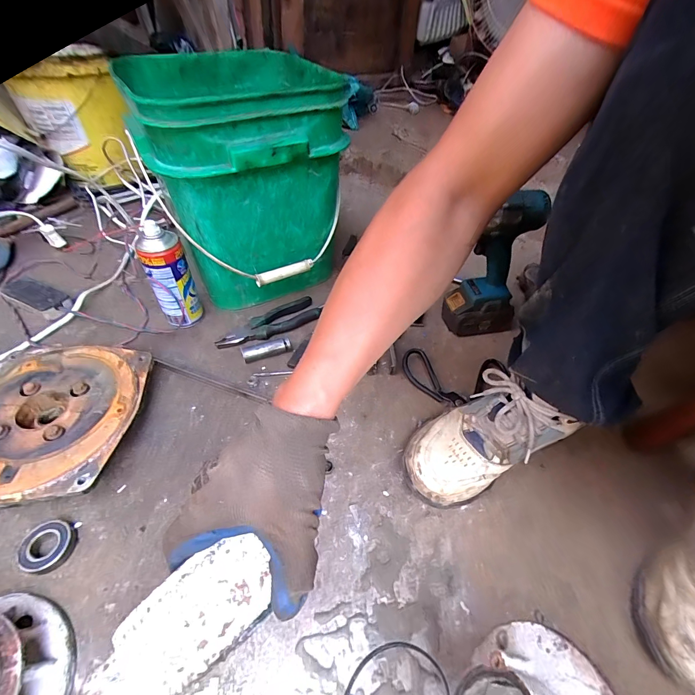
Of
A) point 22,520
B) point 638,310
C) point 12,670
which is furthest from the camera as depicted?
point 22,520

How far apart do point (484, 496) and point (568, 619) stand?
0.14m

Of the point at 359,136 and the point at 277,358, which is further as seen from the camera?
the point at 359,136

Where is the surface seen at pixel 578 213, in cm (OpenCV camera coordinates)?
(14.4, -8.3, 21.7)

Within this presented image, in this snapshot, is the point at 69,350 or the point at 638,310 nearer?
the point at 638,310

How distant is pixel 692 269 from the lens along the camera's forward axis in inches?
8.11

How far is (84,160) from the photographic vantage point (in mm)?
946

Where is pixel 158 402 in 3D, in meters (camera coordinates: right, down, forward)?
(-0.286, 0.084, 0.529)

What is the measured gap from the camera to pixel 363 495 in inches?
17.66

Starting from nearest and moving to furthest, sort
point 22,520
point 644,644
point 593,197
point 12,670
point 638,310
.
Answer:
point 593,197 < point 638,310 < point 12,670 < point 644,644 < point 22,520

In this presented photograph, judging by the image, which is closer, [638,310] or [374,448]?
[638,310]

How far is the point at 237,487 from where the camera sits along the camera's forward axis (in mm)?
215

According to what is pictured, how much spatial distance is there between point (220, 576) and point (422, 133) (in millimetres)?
1391

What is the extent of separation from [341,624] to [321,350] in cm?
30.2

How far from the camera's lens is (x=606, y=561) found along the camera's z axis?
0.42 metres

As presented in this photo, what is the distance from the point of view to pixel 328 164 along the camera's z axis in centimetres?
55.7

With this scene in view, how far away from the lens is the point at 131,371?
505 mm

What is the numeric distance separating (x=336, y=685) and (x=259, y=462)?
0.27 m

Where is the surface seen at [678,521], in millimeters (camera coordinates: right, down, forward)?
(418, 220, 442)

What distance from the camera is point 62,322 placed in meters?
0.63

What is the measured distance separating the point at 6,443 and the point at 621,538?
763mm

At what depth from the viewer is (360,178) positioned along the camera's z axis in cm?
109.7

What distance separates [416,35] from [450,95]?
0.32m
